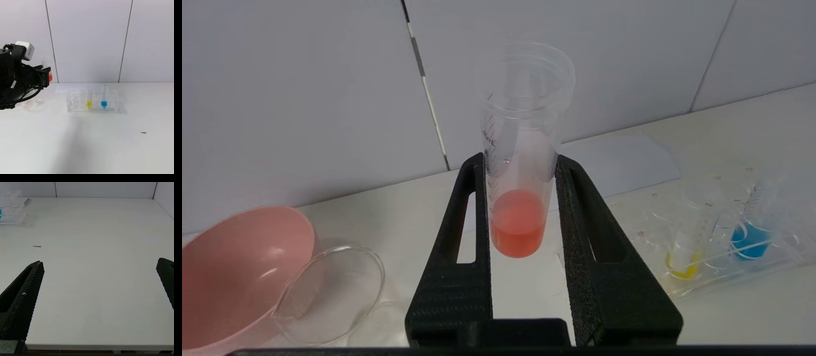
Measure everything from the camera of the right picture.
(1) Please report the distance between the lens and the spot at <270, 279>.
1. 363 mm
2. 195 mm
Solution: 1.
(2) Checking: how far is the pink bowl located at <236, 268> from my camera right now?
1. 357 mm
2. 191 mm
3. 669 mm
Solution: 1.
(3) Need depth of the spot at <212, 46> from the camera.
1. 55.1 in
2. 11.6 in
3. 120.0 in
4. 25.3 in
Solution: 2.
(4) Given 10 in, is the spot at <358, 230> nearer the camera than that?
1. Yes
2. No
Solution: 2.
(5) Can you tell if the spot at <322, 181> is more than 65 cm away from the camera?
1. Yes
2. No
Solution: 2.
